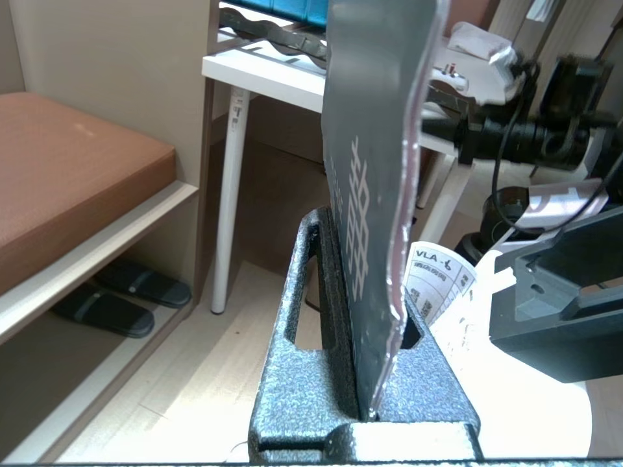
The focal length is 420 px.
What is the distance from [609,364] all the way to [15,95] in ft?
3.93

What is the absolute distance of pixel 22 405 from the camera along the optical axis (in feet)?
2.70

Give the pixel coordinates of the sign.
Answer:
[374,130]

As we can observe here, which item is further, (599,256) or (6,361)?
(6,361)

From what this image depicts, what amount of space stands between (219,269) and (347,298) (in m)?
1.07

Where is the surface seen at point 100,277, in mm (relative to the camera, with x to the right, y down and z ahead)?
(-564, 117, 1106)

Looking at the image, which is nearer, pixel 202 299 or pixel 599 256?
pixel 599 256

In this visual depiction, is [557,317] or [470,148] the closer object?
[557,317]

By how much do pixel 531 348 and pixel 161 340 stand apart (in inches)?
40.48

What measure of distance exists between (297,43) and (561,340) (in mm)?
787

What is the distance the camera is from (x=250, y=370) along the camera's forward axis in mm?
1096

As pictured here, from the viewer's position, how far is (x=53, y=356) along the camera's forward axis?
92.2 centimetres

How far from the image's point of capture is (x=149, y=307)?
1.09 metres

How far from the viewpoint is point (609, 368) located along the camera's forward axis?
21.0 centimetres

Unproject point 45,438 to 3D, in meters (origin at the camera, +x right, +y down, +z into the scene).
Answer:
(-0.513, 0.396, 0.788)

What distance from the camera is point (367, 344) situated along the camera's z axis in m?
0.08

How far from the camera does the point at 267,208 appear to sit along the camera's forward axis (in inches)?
67.91

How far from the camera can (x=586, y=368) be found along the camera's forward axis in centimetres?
21.4
